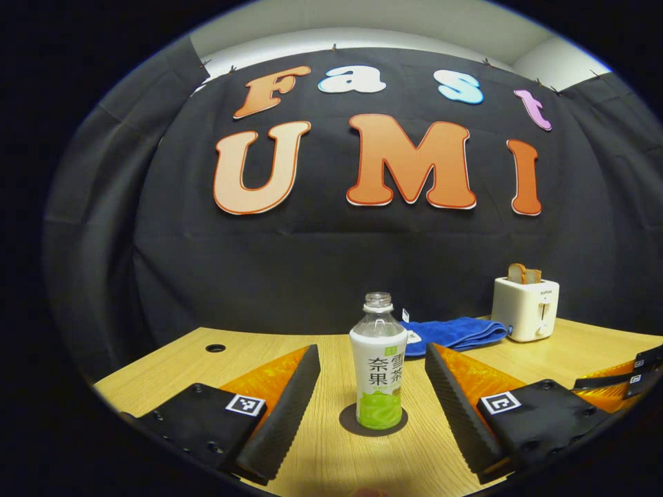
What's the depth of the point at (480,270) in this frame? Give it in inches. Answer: 20.6 in
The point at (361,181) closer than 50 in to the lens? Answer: yes
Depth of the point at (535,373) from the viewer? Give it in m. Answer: 0.200 m
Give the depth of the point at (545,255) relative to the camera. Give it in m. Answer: 0.501 m
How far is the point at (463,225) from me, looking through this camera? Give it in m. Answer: 0.520 m
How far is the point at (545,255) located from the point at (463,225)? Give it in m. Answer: 0.401 m
